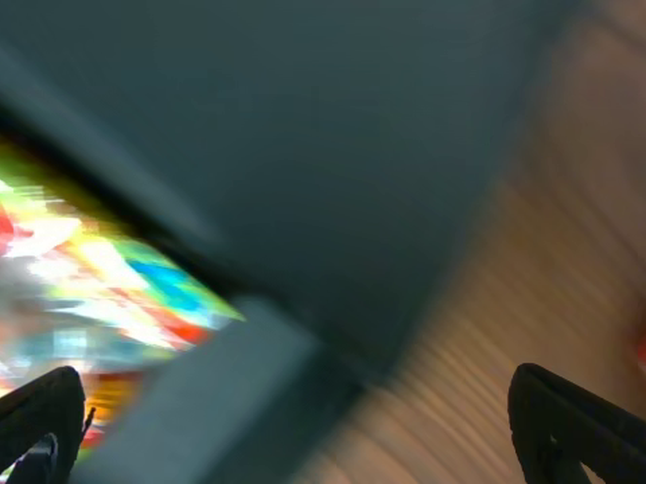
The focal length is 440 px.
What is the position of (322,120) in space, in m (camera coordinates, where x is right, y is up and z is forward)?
(-0.001, 0.039, 0.140)

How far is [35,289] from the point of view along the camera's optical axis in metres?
0.159

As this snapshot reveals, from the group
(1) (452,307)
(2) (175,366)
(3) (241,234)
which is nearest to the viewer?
(3) (241,234)

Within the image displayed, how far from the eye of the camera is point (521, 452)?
0.095 metres

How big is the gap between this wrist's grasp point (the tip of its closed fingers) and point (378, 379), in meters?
0.042

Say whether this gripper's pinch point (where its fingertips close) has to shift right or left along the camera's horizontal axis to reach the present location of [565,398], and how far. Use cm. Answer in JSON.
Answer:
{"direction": "right", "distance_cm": 5.0}

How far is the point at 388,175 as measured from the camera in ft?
0.478

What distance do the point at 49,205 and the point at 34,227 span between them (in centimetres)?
1.1

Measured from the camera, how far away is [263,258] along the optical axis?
0.396 ft

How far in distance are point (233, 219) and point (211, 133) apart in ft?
0.085

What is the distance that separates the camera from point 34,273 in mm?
158

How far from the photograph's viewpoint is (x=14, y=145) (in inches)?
6.20

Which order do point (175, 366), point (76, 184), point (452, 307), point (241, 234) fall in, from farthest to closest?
point (452, 307) → point (175, 366) → point (76, 184) → point (241, 234)

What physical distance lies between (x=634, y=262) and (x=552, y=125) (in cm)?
8.4

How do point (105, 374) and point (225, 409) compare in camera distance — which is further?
point (225, 409)

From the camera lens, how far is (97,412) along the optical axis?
0.594 ft

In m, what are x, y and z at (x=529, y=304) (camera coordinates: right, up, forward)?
(0.102, -0.031, 0.225)

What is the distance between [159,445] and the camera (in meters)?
0.200

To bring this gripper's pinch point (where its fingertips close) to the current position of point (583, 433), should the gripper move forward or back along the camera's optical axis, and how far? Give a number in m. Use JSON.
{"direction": "back", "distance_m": 0.019}

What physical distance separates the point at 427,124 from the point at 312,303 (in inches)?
3.14

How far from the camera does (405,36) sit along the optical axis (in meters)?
0.164

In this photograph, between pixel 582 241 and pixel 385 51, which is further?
pixel 582 241

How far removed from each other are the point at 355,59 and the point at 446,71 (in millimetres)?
40

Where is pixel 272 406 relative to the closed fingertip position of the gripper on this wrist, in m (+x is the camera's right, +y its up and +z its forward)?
(-0.017, -0.045, 0.113)

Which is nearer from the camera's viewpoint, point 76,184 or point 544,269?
point 76,184

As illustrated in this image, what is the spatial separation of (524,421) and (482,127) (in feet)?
0.373

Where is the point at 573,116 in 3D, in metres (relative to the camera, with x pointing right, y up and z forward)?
(0.120, 0.060, 0.218)
